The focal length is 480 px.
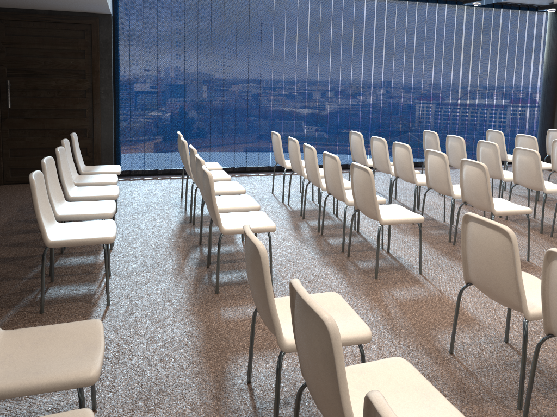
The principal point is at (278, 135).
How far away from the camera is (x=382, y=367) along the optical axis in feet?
6.07

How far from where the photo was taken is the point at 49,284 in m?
3.59

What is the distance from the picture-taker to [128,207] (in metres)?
5.76

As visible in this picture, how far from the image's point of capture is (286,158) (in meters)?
8.14

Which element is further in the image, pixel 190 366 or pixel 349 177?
pixel 349 177

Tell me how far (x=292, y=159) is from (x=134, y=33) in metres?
3.33

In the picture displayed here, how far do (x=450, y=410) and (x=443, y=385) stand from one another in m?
1.00

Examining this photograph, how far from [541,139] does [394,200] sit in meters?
4.52

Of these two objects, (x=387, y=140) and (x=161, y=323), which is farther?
(x=387, y=140)

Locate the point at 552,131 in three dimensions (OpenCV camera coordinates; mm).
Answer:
(4452, -54, 7750)

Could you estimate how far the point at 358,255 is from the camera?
14.3 ft

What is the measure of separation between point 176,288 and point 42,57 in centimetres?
463

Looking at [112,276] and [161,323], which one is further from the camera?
[112,276]

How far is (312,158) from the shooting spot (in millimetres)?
5004

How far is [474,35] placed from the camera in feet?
29.3

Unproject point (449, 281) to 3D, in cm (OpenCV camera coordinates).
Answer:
(137, 118, 382)

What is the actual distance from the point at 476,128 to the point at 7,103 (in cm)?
799

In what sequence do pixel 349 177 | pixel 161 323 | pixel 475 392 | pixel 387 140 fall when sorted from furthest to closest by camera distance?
pixel 387 140, pixel 349 177, pixel 161 323, pixel 475 392

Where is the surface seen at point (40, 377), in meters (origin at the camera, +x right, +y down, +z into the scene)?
(-0.87, 0.88, 1.73)

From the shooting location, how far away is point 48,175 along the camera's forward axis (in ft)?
12.9

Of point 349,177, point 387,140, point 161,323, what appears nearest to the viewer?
point 161,323

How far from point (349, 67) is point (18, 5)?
5099 millimetres

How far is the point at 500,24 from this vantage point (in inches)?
365
